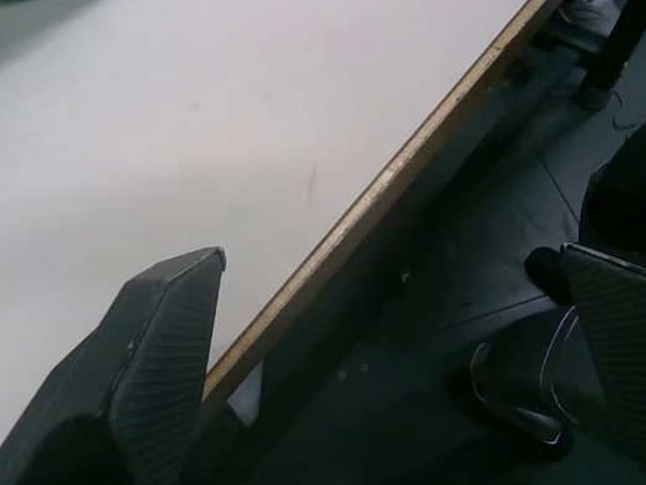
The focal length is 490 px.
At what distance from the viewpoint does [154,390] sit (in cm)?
6.5

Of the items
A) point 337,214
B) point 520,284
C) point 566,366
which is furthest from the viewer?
point 520,284

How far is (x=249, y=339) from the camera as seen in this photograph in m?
0.13

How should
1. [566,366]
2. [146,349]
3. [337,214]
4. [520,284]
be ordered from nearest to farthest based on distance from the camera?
[146,349]
[337,214]
[566,366]
[520,284]

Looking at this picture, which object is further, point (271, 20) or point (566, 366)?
point (566, 366)

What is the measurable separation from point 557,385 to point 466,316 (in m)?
0.41

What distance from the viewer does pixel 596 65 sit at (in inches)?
30.54

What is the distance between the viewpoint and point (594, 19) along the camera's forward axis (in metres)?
0.81

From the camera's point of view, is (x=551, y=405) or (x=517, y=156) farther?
(x=517, y=156)

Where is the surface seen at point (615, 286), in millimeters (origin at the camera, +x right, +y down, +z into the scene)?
(49, 7, 80)

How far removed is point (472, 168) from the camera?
2.698ft

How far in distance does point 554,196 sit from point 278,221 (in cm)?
76.1

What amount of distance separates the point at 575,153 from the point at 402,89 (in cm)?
76.2

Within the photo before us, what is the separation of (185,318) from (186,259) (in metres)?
0.02

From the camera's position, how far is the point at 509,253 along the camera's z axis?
783mm

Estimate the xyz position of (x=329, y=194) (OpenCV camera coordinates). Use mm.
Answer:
(2, -15, 149)

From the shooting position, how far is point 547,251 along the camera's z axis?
75.4cm

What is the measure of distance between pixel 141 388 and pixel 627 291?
7.3cm

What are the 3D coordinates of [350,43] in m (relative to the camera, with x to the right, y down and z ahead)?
(0.010, -0.072, 0.173)

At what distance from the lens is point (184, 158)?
16.0 centimetres

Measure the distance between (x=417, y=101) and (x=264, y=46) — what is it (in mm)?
61

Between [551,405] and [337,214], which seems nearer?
[337,214]

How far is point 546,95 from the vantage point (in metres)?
0.84
